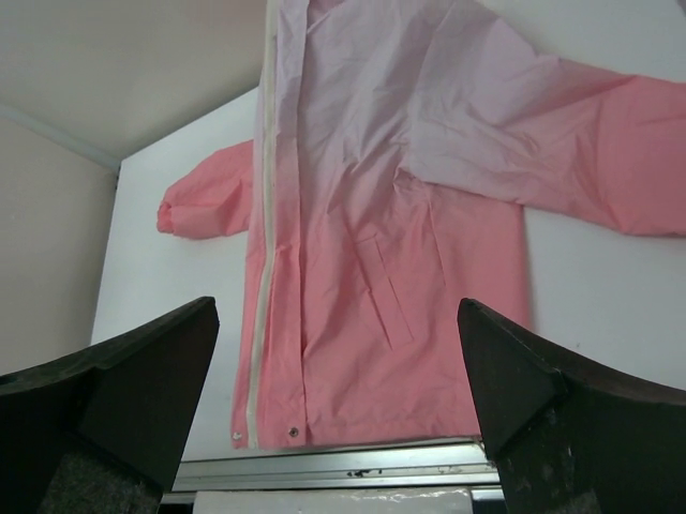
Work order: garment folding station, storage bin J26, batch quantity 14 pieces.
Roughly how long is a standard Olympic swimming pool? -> 50 metres
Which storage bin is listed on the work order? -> The work order lists storage bin J26.
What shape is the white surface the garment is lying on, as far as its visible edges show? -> Flat with straight edges
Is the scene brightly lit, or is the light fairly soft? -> The light is fairly soft and even, with a slightly dim look.
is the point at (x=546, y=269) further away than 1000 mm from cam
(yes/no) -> No
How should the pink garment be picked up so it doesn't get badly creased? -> Hold it gently by both shoulders and lift it slowly, letting the fabric hang freely.
